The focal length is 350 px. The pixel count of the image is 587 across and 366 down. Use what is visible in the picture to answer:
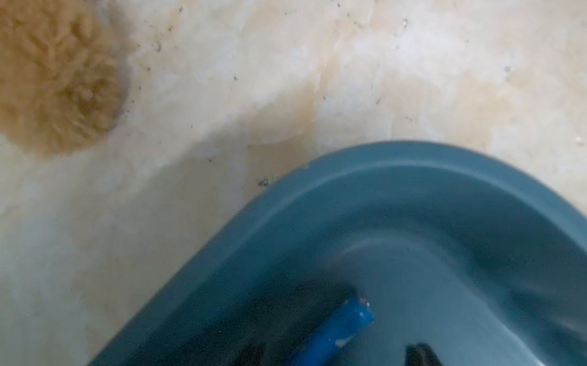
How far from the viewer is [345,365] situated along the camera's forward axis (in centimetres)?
12.7

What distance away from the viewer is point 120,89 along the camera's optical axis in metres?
0.172

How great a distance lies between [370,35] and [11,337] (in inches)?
7.38

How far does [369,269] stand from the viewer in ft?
0.428

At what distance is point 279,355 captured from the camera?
0.437 ft

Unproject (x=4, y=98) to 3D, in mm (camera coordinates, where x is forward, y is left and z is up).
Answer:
(146, 105, 30)

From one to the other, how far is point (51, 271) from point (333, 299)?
0.117 m

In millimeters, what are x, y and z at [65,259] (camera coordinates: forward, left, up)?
(162, 91, -29)

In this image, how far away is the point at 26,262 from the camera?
165 mm

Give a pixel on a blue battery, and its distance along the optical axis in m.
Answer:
(322, 350), 0.124 m

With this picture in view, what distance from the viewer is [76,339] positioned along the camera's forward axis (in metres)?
0.154

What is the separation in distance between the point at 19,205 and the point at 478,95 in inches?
7.90

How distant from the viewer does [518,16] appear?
0.443ft

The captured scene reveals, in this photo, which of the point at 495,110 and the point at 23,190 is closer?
the point at 495,110

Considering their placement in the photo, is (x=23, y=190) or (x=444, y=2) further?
(x=23, y=190)

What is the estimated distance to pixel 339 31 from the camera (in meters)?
0.152

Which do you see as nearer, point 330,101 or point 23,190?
point 330,101
